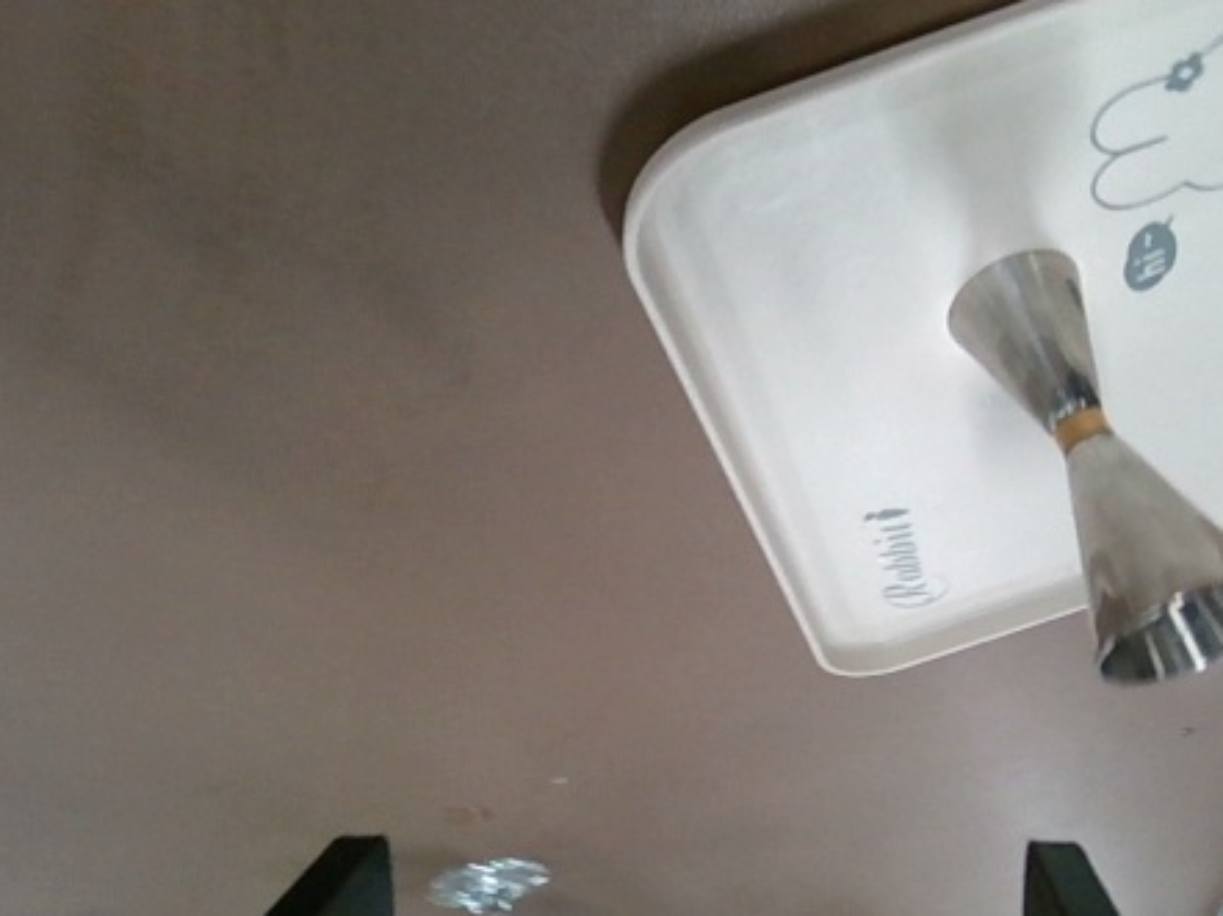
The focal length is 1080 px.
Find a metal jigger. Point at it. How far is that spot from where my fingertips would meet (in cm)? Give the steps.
Where the fingertips would meet: at (708, 904), depth ≈ 16.4 cm
Metal jigger: at (1182, 599), depth ≈ 24.9 cm
Ahead = object depth - fingertip depth = 24.9 - 16.4 = 8.5 cm
Right of the fingertips ≈ 10.5 cm
Down from the fingertips ≈ -3.9 cm
Total distance = sqrt(ahead^2 + right^2 + down^2) = sqrt(8.5^2 + 10.5^2 + (-3.9)^2) = 14.1 cm
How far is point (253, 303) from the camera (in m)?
0.257
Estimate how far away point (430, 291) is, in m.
0.267
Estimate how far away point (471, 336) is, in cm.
28.2
